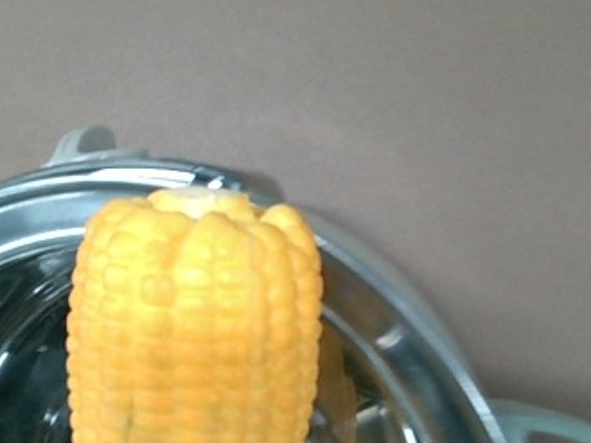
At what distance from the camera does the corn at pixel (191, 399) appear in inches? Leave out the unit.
4.7
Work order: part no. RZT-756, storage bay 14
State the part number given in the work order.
RZT-756
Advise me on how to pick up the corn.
Grip it gently around its sides.
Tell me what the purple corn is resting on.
The corn is yellow, and it's on a shiny metal dish or pan.
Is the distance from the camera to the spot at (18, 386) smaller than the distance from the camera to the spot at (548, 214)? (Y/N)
Y
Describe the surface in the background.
It is a plain, smooth, greyish-brown surface.
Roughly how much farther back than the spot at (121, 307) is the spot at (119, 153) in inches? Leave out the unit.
8.3
